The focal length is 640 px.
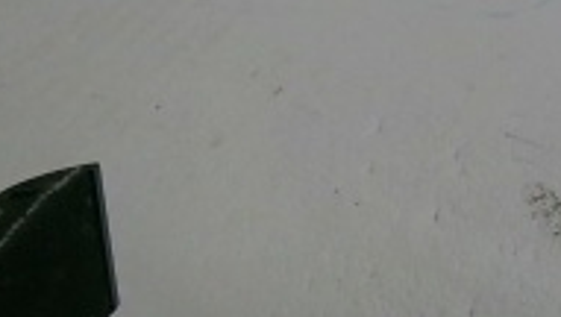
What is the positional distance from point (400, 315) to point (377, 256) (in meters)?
0.020

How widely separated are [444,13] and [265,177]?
112 millimetres

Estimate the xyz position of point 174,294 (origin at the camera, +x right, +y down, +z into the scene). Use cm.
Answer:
(-2.9, 3.8, 18.0)

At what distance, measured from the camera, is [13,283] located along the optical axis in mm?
73

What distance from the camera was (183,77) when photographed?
0.822 ft

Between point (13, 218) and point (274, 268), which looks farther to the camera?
point (274, 268)

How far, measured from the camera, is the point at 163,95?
0.244 meters

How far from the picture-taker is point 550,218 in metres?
0.181

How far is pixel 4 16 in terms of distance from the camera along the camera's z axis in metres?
0.298

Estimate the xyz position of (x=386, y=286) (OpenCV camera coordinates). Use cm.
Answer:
(2.9, 3.5, 17.3)

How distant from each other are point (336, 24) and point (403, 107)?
5.8cm

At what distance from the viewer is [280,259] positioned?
184mm

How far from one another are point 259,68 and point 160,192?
0.067m

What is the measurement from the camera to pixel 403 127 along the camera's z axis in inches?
8.50

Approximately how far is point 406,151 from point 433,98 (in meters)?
0.028

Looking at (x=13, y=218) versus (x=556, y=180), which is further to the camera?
(x=556, y=180)

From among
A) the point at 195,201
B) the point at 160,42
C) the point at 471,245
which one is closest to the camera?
the point at 471,245

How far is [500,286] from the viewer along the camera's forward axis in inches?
6.61

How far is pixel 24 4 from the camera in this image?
0.303 metres

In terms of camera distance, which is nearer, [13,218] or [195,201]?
[13,218]

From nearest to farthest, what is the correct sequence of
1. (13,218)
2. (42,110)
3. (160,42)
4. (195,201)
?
(13,218), (195,201), (42,110), (160,42)

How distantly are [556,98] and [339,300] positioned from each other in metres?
0.110

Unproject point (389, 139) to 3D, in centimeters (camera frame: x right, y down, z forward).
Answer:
(3.7, -0.6, 21.3)
